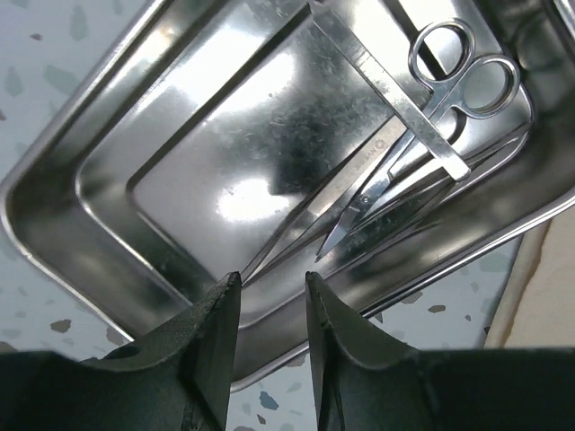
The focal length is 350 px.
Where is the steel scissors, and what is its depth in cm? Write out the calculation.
Position in the image: (447, 90)
Edge pixels: (450, 21), (478, 118)
Apparent size = √((478 - 450)² + (118 - 21)²) = 101 px
Actual size ≈ 4.5 cm
Depth = focal length × actual size / apparent size = 350 × 4.5 / 101 = 15.6 cm
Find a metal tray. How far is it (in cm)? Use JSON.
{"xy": [220, 111], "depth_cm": 17.7}
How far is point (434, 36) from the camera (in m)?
0.15
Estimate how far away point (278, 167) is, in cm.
18.6
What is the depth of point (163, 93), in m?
0.17
